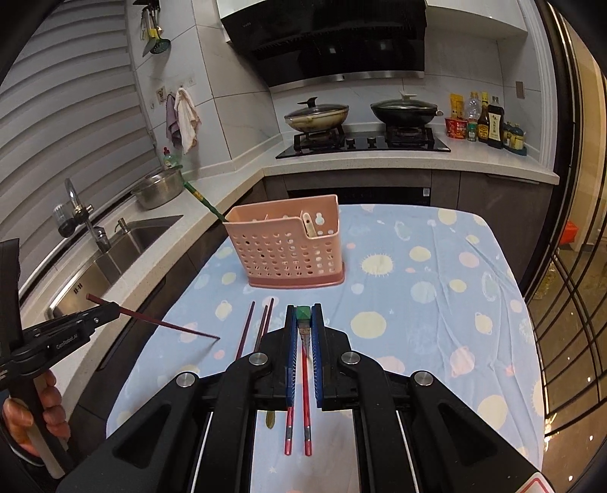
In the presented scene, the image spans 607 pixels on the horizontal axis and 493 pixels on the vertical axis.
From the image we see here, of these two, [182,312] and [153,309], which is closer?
[182,312]

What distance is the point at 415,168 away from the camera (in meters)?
0.75

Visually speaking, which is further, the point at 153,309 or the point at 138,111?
the point at 138,111

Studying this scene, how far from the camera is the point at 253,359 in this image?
0.07 m

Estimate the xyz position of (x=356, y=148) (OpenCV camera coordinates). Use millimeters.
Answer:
(209, -437, 881)

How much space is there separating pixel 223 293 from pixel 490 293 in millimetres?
505

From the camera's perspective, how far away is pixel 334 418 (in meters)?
0.23

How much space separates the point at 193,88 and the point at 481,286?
46.72 inches

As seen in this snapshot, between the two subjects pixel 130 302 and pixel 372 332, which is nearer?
pixel 372 332

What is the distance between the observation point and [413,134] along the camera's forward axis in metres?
0.90

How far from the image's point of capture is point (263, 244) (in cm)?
37.4

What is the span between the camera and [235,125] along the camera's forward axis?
93.6 centimetres

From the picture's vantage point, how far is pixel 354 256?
18.17 inches

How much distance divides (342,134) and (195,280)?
1035 mm

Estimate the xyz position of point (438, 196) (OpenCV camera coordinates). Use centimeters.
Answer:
(51.9, -22.8, 78.9)

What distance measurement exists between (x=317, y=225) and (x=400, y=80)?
3.843 ft

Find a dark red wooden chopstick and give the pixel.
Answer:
(167, 325)

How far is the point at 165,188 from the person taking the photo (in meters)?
0.84
